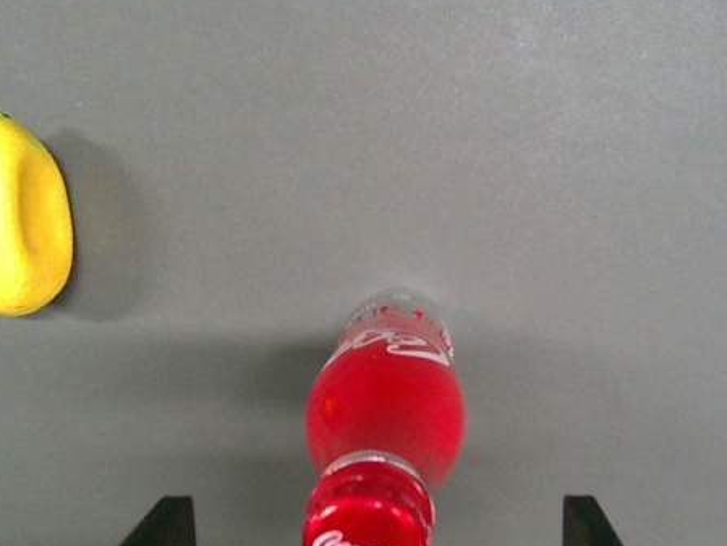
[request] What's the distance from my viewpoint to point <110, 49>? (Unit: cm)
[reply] 29.4 centimetres
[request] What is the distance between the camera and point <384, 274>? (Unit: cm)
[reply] 29.8 centimetres
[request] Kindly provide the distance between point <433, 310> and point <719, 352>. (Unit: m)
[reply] 0.143 metres
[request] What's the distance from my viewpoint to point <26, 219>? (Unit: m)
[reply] 0.270 metres
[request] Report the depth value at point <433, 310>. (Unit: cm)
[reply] 29.8 centimetres
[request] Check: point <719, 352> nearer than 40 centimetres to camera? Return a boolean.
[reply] true
